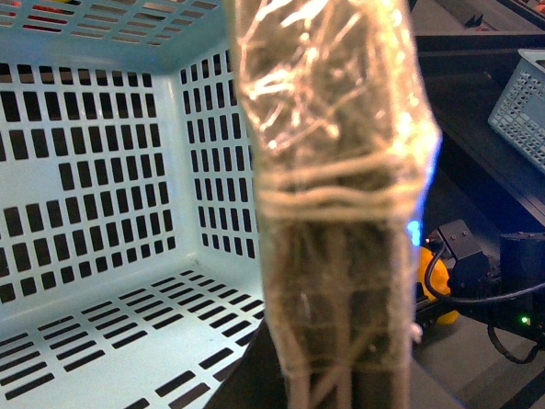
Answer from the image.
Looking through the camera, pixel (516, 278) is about 35 cm away.
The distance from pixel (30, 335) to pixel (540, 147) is 107 cm.
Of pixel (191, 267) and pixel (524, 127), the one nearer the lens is pixel (191, 267).
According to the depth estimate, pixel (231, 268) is 34 cm from the camera.
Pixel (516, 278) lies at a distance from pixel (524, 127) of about 74 cm.
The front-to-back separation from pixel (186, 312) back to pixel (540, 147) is 59 cm.
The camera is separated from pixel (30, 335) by 27 cm.
